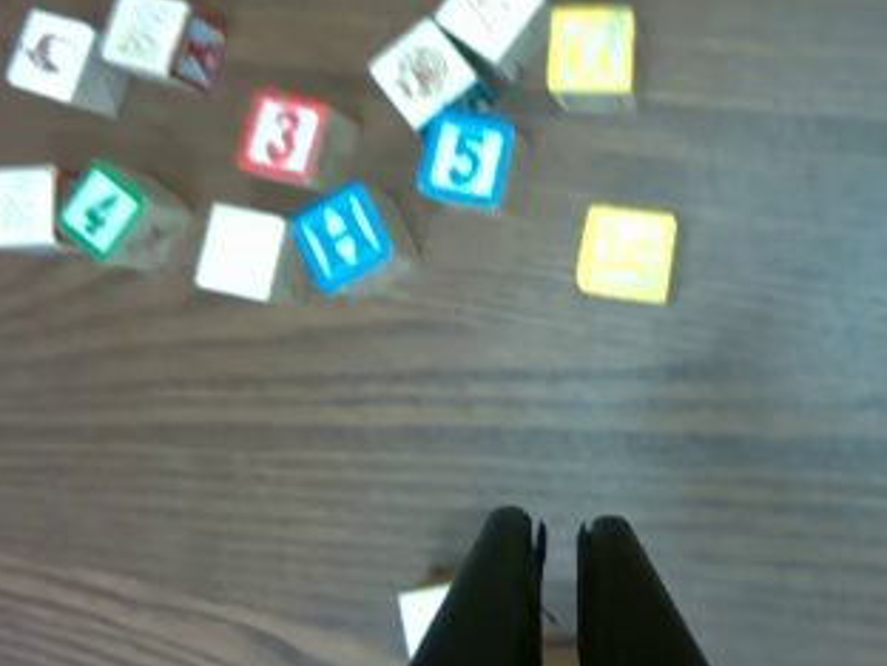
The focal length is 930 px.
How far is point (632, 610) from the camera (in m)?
0.071
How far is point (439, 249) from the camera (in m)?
0.354
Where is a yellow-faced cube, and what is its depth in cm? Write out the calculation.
Pixel: (595, 29)
Opposite edges: (592, 7), (592, 112)
Size in the image = 112 - 7 = 105 px
Real size ~ 3.7 cm
Depth = focal length * real size / size in the image = 930 * 3.7 / 105 = 32.8 cm
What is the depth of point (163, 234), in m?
0.364
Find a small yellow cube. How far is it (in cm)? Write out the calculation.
Pixel: (626, 251)
Opposite edges: (583, 247), (673, 260)
Size in the image = sqrt((673 - 583)**2 + (260 - 247)**2) = 91 px
Real size ~ 3.1 cm
Depth = focal length * real size / size in the image = 930 * 3.1 / 91 = 31.7 cm
